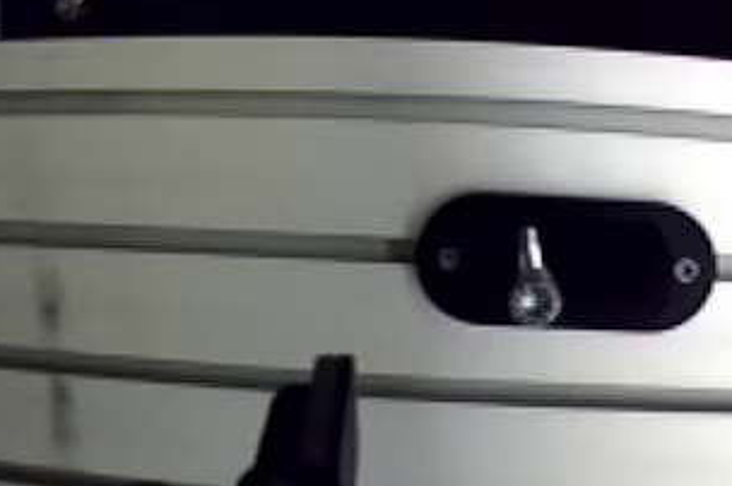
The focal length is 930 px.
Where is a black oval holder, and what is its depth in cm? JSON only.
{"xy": [627, 246], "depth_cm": 30.7}
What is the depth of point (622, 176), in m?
0.315
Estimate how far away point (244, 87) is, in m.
0.317
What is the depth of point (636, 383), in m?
0.328
